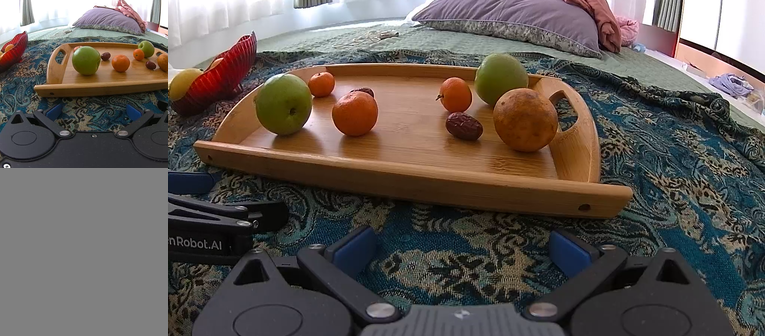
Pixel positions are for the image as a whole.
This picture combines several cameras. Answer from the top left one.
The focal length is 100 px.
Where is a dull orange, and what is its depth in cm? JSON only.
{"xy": [165, 62], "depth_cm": 21.3}
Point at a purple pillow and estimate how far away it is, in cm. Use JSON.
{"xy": [108, 21], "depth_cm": 78.8}
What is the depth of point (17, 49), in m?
0.238
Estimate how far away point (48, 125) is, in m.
0.066
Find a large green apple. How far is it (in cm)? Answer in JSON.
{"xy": [86, 60], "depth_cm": 17.9}
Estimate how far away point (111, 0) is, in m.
1.164
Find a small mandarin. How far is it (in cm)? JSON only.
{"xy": [138, 54], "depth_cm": 26.0}
